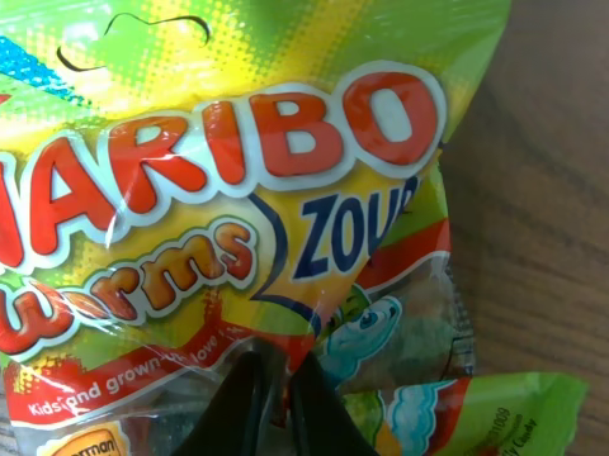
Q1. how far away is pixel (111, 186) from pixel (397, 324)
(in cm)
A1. Around 7.3 cm.

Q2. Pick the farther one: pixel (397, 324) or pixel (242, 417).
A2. I'd go with pixel (397, 324).

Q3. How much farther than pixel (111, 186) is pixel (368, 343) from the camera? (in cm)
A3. I'd say 2.0 cm.

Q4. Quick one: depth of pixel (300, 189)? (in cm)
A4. It's 8.1 cm away.

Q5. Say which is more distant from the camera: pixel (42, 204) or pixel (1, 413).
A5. The farther one is pixel (1, 413).

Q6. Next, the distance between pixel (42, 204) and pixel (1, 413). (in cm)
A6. Roughly 6.3 cm in a straight line.

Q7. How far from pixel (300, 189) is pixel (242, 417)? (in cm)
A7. About 4.2 cm, straight-line.

